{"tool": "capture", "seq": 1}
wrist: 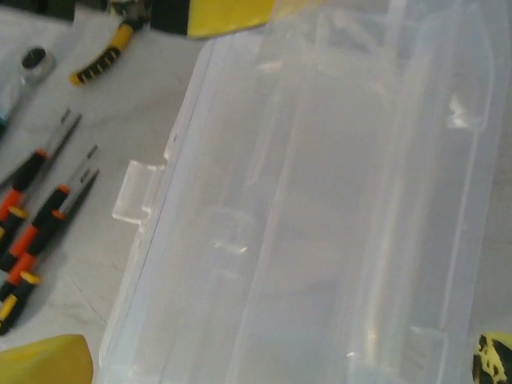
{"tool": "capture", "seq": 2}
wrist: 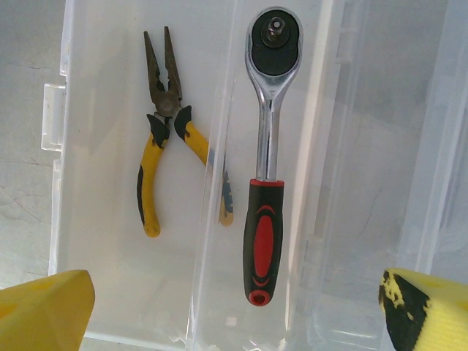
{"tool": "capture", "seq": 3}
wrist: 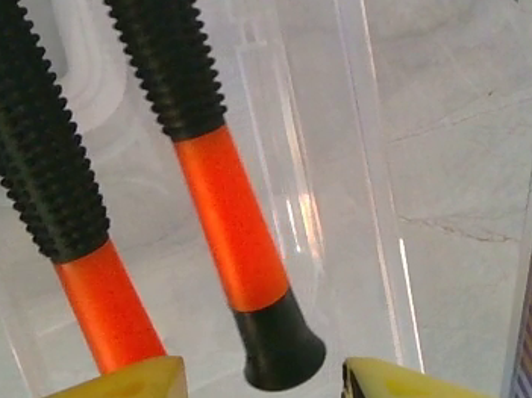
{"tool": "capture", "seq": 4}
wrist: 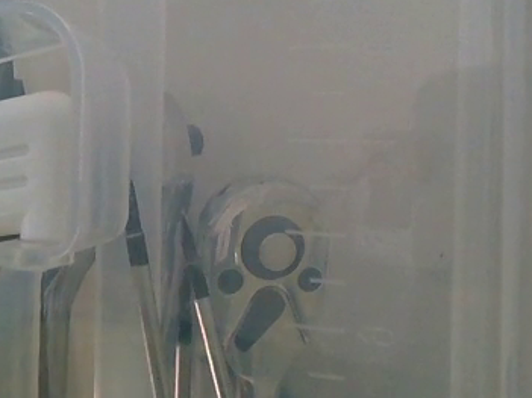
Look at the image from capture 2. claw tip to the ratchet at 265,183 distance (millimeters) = 61
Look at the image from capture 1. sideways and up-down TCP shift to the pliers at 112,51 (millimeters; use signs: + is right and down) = [-173, -44]
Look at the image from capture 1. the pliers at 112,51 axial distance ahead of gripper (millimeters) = 363
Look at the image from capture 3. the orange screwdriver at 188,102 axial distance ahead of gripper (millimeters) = 20
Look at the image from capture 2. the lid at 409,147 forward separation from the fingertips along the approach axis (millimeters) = 140
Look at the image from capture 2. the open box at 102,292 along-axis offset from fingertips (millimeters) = 113
